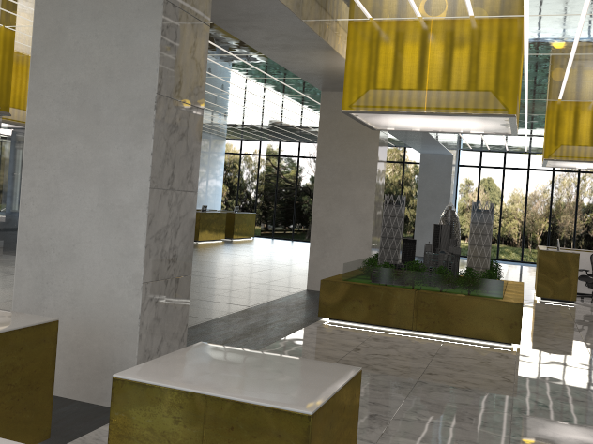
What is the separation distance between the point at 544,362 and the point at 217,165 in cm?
3565

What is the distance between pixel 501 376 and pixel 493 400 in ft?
5.93

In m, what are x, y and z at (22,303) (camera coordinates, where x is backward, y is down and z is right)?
(-8.66, 0.92, -3.06)

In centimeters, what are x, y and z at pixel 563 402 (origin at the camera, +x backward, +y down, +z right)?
(-1132, 233, 337)

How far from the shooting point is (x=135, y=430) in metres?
4.95

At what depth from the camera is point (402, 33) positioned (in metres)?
15.5

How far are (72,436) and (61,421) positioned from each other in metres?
0.47

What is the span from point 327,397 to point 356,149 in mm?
16944

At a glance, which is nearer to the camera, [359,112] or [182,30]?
[182,30]

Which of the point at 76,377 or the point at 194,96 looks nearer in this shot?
the point at 76,377

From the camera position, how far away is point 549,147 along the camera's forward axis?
25313mm

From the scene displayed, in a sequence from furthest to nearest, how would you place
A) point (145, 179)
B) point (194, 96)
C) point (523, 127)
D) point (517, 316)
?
point (523, 127) → point (517, 316) → point (194, 96) → point (145, 179)

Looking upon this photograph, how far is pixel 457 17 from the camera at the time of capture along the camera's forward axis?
49.7 ft

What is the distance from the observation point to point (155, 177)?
27.5ft

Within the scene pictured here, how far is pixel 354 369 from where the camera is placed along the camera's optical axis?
19.8 ft

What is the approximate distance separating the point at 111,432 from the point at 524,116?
1047 inches

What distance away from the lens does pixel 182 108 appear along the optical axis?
8.92m

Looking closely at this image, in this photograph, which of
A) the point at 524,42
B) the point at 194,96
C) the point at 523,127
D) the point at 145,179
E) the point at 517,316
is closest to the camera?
the point at 145,179

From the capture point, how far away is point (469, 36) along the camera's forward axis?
1519 centimetres

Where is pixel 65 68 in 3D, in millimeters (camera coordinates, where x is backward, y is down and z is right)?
(-8517, -1696, -2535)

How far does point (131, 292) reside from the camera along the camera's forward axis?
832 cm

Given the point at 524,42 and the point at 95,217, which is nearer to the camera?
the point at 95,217

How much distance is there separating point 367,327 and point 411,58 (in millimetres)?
5218
